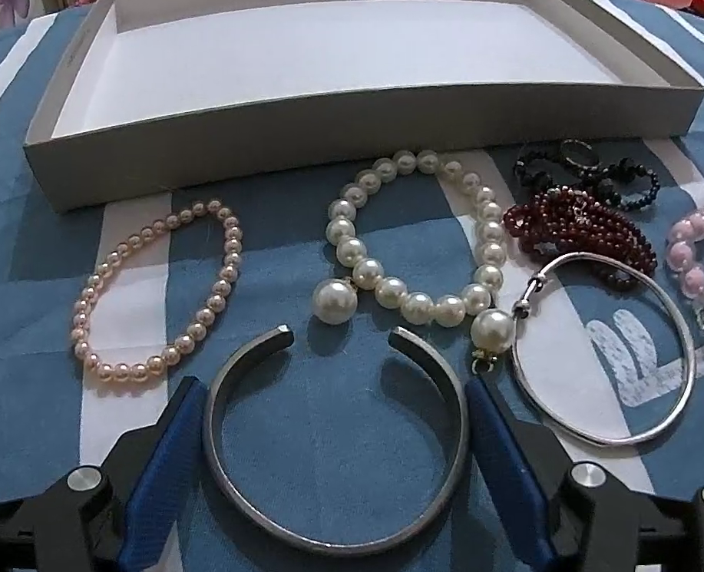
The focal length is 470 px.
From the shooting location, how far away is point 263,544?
10.2 centimetres

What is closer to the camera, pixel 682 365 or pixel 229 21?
pixel 682 365

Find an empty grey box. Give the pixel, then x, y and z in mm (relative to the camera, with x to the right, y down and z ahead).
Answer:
(339, 133), at (-4, -55, 165)

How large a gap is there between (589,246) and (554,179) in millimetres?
41

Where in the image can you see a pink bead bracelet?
(692, 256)

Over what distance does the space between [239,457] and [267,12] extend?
273 mm

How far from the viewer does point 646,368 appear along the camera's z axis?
134 millimetres

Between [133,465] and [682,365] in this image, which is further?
[682,365]

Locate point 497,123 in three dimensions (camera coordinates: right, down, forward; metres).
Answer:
(0.059, -0.065, 0.178)

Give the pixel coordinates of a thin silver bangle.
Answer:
(677,371)

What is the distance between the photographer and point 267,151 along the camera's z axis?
0.536 feet

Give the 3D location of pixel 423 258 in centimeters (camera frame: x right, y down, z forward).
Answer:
(2.4, -0.9, 15.6)

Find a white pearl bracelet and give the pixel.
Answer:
(378, 286)

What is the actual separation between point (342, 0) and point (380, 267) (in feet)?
0.781

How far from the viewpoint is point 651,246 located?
0.165 metres

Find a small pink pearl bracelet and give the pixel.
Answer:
(216, 294)

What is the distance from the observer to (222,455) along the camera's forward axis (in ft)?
0.376

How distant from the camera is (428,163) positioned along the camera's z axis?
0.177 m

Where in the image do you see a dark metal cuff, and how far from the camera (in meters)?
(338, 547), 0.100 meters

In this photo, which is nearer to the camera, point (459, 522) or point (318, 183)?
point (459, 522)

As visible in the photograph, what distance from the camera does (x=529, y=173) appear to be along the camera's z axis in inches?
7.05

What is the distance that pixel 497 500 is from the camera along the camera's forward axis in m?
0.089

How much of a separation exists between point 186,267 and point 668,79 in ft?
0.904
